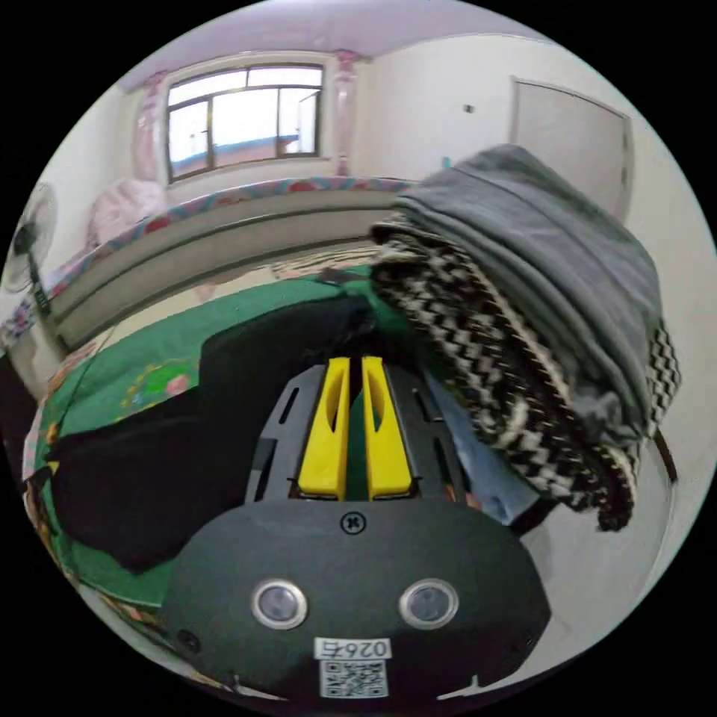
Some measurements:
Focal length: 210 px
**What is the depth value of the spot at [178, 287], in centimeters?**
86.8

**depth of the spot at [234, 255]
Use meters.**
0.980

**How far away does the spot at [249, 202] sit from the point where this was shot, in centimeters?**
81.3

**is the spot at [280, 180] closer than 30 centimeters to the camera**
No

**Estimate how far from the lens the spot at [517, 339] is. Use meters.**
0.149

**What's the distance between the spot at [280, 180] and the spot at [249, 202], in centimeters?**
20.3

